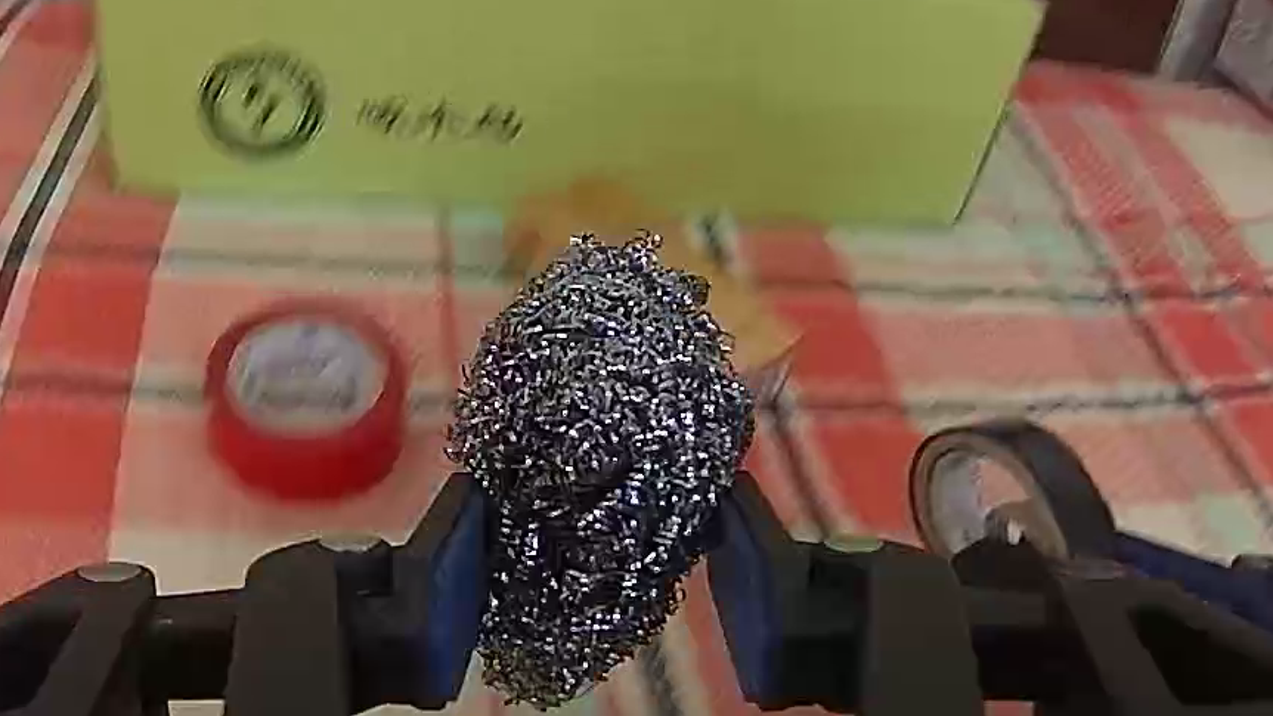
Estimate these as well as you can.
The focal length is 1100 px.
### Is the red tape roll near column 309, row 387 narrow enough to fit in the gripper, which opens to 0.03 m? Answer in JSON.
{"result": false}

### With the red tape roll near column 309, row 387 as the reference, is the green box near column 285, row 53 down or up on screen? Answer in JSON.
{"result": "up"}

